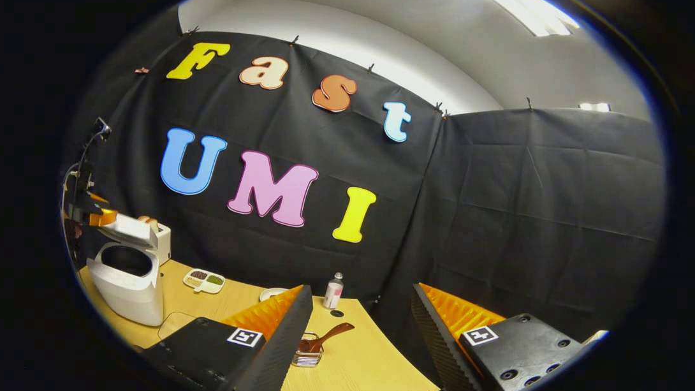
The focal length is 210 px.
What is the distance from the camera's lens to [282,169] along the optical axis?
91.9 centimetres

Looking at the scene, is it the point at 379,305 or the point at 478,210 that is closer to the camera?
the point at 478,210

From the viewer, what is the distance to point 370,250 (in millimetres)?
1091

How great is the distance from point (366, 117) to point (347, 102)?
5.76 inches

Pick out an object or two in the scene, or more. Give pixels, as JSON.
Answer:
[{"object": "chopstick holder", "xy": [307, 357]}]

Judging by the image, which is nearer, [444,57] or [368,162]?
[368,162]

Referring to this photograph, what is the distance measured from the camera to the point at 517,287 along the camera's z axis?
0.542 metres

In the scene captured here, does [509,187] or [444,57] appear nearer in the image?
[509,187]

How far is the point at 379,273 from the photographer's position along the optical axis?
112.4 centimetres

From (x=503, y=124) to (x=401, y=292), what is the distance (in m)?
1.272

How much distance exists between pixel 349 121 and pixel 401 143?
1.165 feet

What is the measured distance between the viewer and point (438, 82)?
144.7cm

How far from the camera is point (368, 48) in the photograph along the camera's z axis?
1149mm

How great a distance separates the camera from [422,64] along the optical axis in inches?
54.23

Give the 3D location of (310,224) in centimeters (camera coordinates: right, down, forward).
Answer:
(-17.9, 15.9, 96.4)

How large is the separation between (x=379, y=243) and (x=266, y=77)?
121.0cm

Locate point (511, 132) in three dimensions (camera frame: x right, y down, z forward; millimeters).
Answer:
(907, -405, 819)

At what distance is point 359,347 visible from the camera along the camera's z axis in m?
0.495
